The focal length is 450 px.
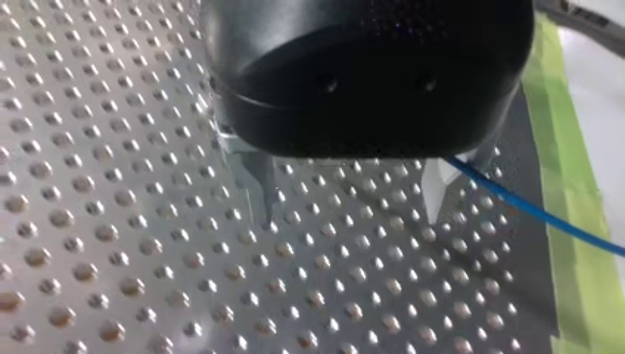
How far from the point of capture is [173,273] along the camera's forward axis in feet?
0.671

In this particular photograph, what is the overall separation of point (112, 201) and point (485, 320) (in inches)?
7.89

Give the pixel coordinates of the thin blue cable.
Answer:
(531, 208)

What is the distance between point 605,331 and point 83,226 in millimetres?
288

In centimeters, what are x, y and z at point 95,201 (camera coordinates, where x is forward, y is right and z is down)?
(21.2, -10.5, 0.5)

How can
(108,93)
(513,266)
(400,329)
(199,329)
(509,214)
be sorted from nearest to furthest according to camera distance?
(199,329)
(400,329)
(108,93)
(513,266)
(509,214)

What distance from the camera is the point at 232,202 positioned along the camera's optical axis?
23.4 centimetres

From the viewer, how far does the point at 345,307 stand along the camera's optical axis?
0.221 m

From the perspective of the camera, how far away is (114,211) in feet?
0.695

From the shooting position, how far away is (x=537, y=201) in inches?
12.06

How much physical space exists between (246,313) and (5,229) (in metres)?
0.110

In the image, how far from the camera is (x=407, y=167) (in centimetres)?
28.7

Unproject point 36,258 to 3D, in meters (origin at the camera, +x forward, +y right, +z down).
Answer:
(0.191, -0.120, 0.029)

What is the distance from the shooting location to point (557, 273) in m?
0.276

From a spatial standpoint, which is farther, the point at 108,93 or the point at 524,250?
the point at 524,250

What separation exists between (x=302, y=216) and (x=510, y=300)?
0.127m

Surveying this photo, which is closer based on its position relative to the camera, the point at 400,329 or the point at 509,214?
the point at 400,329

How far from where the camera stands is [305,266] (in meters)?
0.227
